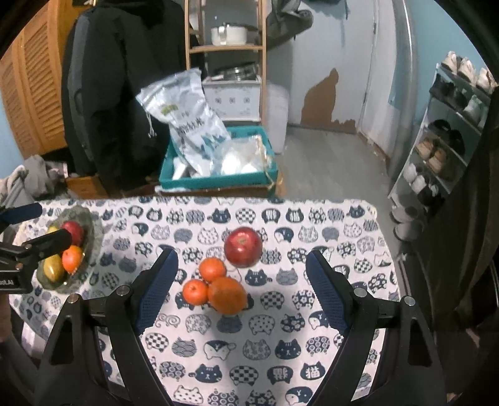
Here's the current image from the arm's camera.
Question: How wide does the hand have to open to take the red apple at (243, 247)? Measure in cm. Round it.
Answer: 6 cm

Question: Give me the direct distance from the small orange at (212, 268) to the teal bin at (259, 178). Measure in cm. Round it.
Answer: 31 cm

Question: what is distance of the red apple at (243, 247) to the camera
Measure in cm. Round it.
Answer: 31 cm

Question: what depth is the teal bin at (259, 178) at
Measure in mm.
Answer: 541 mm

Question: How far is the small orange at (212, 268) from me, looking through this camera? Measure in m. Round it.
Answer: 0.30 m

